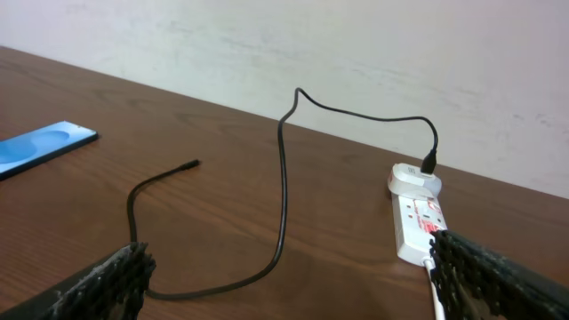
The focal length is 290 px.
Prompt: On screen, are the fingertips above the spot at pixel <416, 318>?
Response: Yes.

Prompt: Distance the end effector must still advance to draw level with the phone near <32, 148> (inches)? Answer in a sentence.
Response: Along where the gripper points, the separation between its tips and the phone near <32, 148> is 11.2 in.

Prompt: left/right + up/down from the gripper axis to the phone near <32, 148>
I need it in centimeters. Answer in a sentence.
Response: Aligning the claw with the phone near <32, 148> in gripper coordinates takes 34.0 cm left and 7.7 cm down.

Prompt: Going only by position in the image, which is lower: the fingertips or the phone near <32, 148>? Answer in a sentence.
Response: The fingertips are lower in the image.

